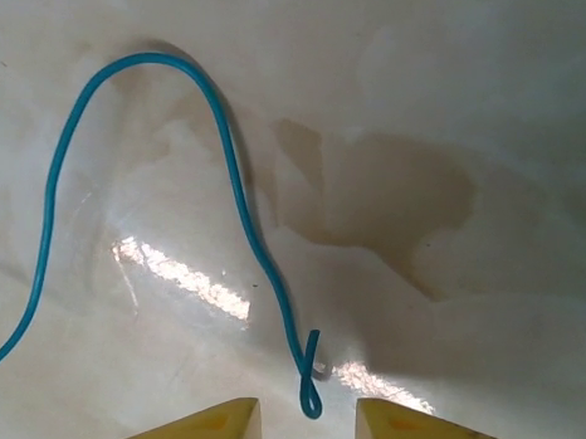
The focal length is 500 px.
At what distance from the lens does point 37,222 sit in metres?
0.111

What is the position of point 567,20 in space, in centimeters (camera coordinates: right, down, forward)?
(4.5, -3.3, 8.1)

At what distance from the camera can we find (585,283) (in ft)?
0.296

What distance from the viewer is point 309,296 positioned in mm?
102

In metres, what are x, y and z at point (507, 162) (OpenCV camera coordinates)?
(0.039, -0.010, 0.088)

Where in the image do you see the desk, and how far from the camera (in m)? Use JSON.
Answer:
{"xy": [533, 117], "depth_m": 0.085}

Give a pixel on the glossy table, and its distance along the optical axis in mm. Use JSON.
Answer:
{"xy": [533, 54], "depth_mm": 83}

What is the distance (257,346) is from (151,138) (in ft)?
0.161

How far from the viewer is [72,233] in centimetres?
11.0

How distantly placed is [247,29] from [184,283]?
0.053 metres

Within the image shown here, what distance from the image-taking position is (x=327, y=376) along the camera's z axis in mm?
106

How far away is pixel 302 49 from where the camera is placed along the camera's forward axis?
0.091 meters

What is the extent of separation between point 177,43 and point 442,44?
49 millimetres

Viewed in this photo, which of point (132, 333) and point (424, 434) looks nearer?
point (424, 434)

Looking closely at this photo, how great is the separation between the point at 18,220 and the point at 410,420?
93 mm

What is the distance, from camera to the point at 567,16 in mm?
81

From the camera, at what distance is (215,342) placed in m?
0.109

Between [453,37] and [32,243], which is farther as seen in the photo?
[32,243]

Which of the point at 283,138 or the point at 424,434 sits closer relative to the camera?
the point at 424,434
